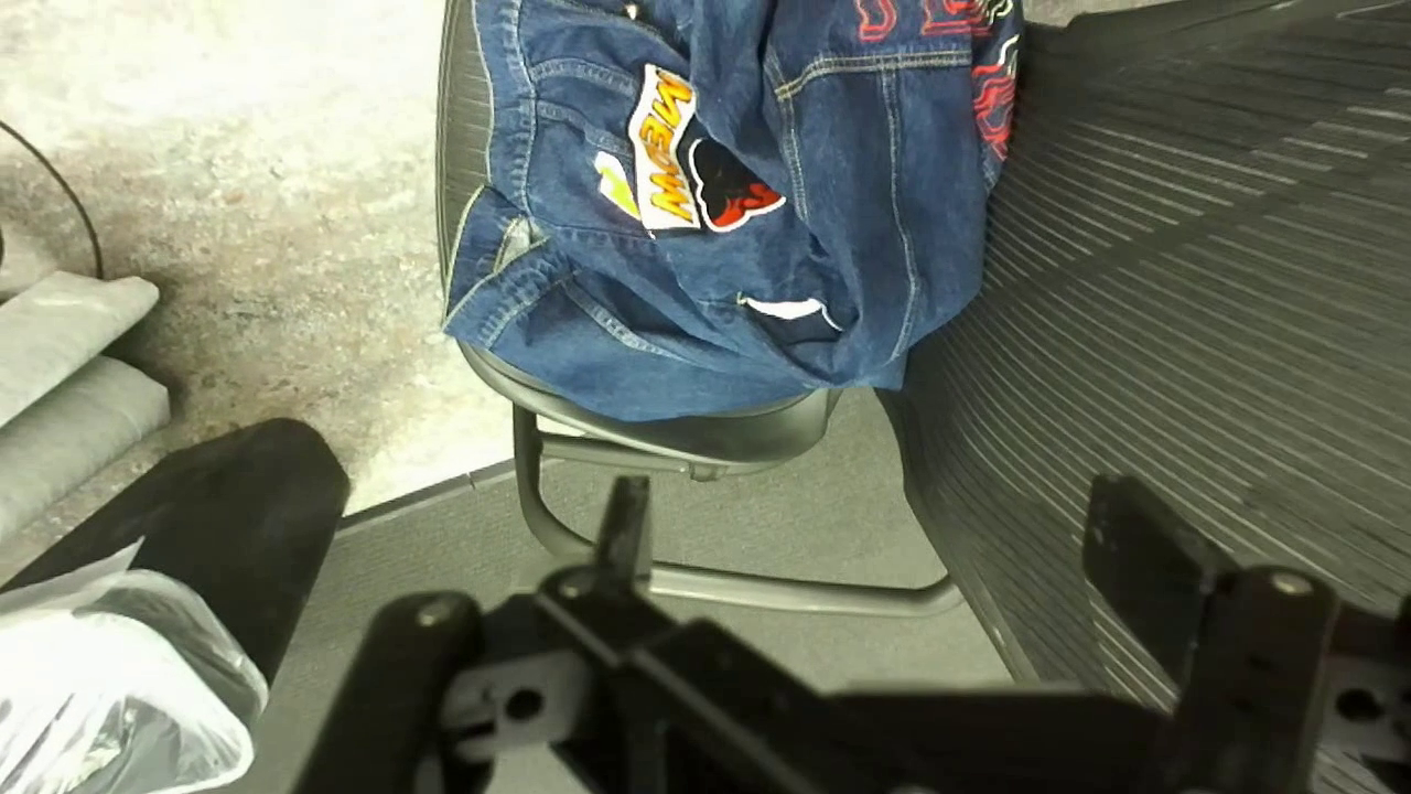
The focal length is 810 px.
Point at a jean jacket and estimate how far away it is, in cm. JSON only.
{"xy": [717, 259], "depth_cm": 60.9}
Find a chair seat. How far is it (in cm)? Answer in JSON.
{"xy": [722, 439], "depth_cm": 82.0}
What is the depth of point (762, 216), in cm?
59.1
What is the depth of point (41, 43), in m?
1.06
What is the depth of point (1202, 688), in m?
0.09
